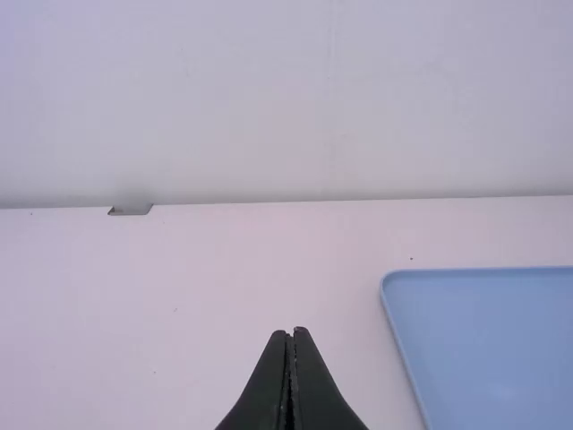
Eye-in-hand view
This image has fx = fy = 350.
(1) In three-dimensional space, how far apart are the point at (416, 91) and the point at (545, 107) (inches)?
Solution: Just about 8.2 inches.
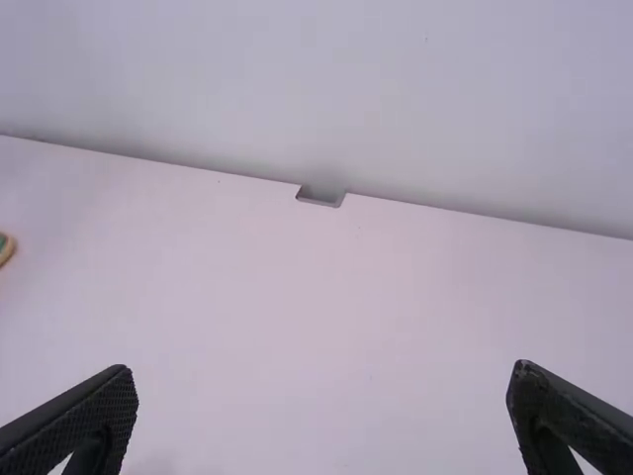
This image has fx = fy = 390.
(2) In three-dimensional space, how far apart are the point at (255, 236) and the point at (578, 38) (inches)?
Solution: Just about 15.1 inches.
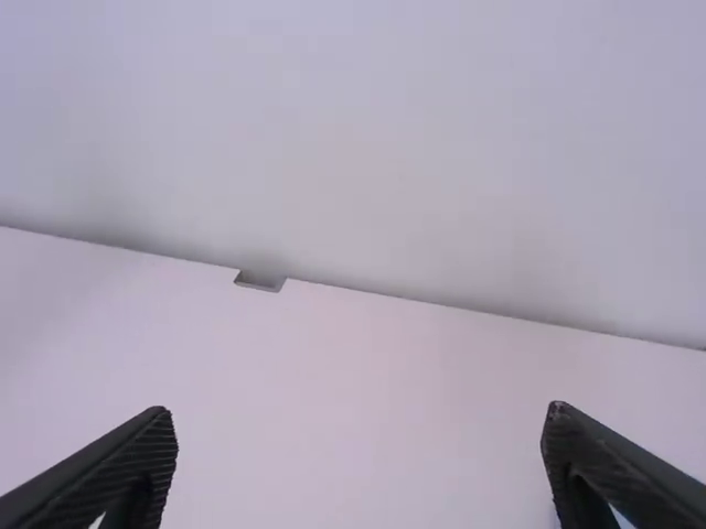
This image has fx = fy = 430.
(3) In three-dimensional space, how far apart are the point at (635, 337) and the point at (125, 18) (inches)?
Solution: Just about 27.5 inches.
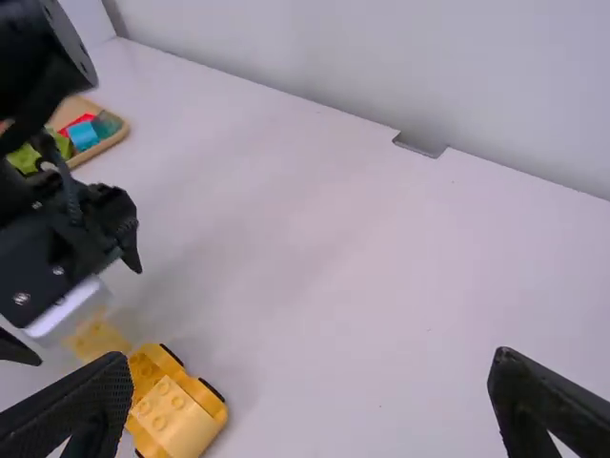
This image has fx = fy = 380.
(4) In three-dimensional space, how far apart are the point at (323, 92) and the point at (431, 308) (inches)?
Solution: Just about 15.3 inches.
